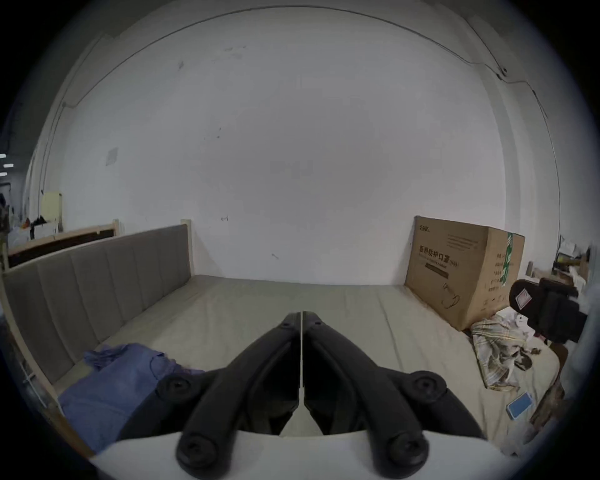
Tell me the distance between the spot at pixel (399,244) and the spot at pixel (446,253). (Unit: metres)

Best guess: 0.374 metres.

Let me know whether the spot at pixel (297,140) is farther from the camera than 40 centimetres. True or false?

True.

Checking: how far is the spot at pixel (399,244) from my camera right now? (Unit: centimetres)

The spot at pixel (399,244) sits about 110.0 centimetres away.

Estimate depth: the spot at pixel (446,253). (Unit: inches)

Around 29.3 inches.

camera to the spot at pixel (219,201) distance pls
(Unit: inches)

41.2 inches from the camera.

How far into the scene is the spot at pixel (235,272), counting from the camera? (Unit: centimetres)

113.2 centimetres or so.

